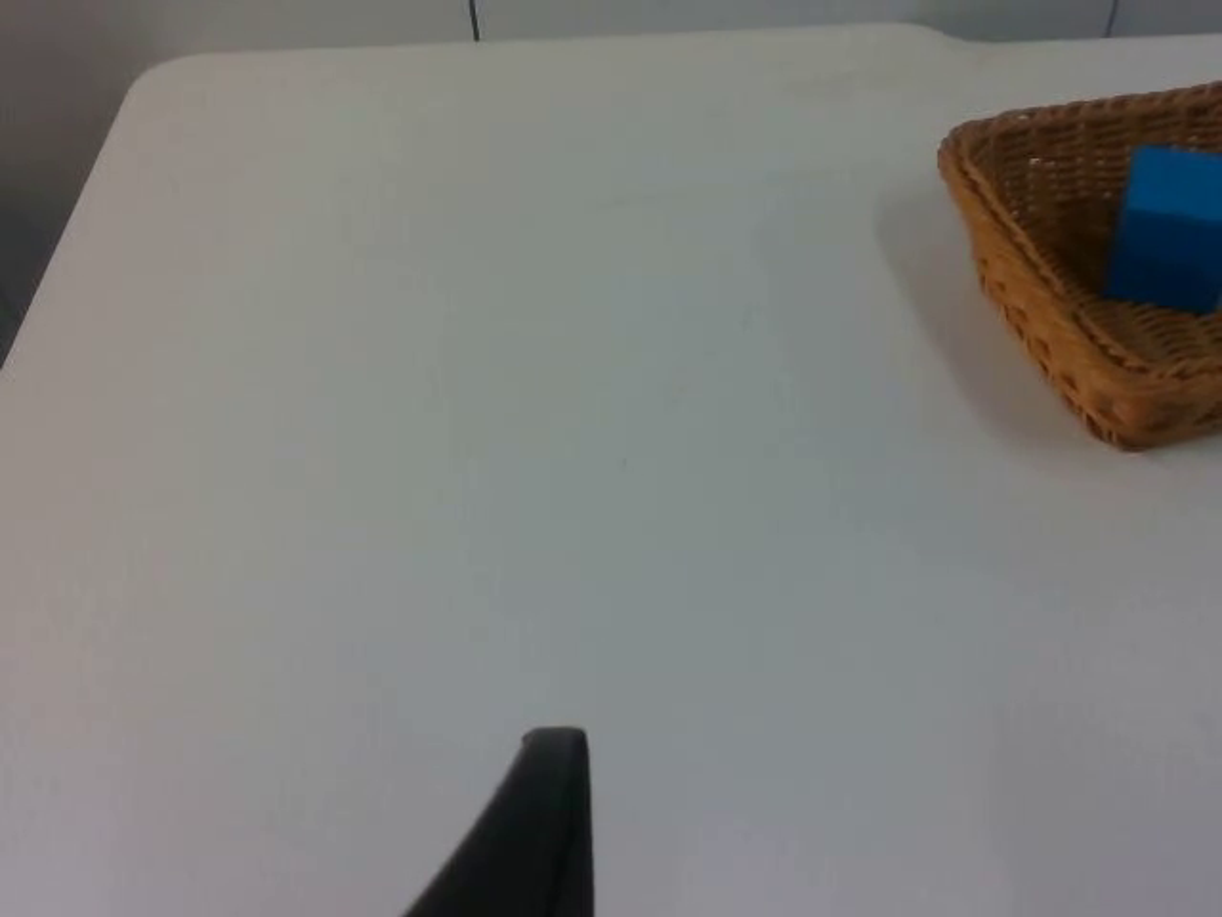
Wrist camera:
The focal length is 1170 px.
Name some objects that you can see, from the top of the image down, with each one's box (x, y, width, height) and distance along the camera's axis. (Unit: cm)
- brown wicker basket: [939, 82, 283, 367], 58.1 cm
- blue cube: [1106, 147, 116, 168], 52.3 cm

